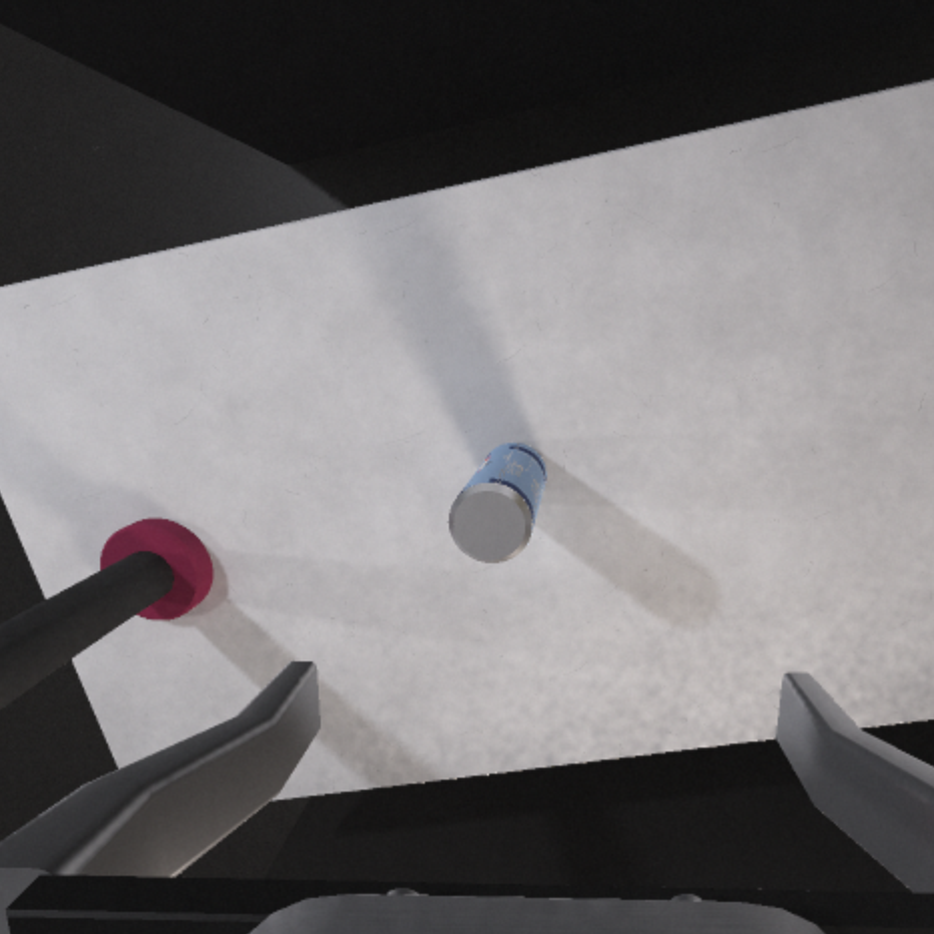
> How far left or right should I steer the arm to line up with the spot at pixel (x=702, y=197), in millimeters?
Roughly 107 mm right for the spot at pixel (x=702, y=197).
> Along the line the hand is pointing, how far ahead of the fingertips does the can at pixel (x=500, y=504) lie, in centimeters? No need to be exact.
Still 24 cm.
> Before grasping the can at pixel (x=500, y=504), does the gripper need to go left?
yes
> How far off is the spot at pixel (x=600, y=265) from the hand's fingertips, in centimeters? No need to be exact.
39 cm in a straight line.
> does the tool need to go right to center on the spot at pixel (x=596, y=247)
yes
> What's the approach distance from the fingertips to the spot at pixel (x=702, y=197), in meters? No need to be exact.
Around 0.36 m forward.
